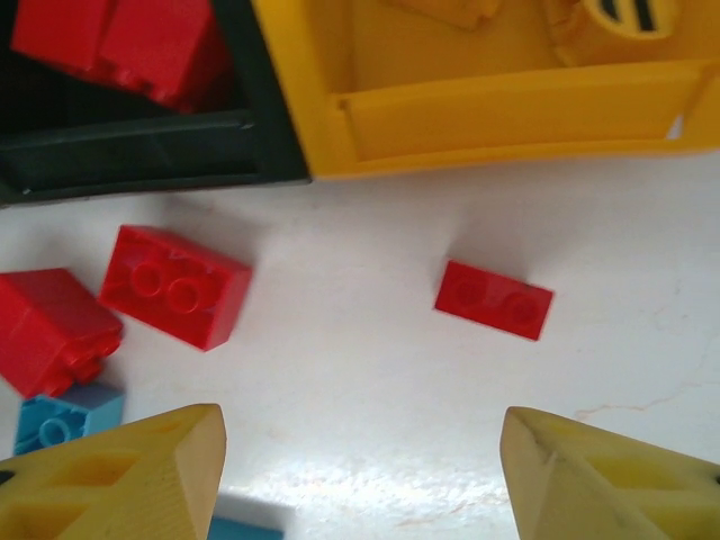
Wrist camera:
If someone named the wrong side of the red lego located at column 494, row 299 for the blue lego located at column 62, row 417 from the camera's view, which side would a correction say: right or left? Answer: left
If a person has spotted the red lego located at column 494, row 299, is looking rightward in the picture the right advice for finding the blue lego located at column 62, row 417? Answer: no
